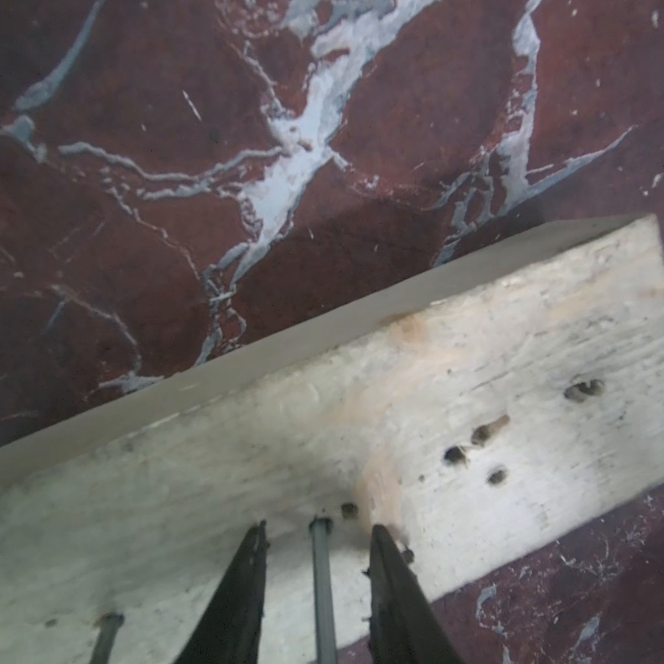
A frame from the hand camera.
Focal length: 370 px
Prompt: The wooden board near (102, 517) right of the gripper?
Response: No

